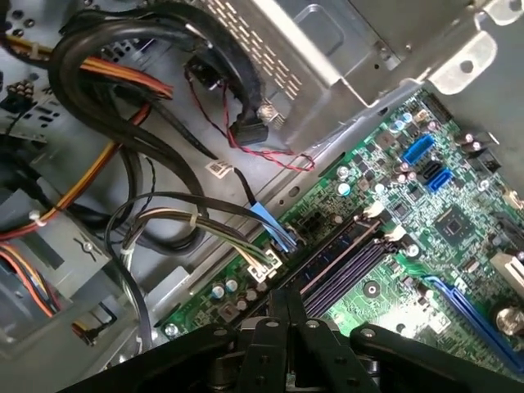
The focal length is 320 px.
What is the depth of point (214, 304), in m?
0.219
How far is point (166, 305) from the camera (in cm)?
22.4
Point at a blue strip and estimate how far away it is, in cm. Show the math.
Location: (281, 237)
Edge pixels: (253, 205), (294, 250)
Apparent size = √((294 − 253)² + (250 − 205)²) = 61 px
True size ≈ 3.7 cm
Distance = focal length × true size ÷ apparent size = 320 × 3.7 ÷ 61 = 19.4 cm
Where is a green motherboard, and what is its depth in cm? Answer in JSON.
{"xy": [452, 223], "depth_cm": 22.1}
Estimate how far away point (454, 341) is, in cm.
22.7
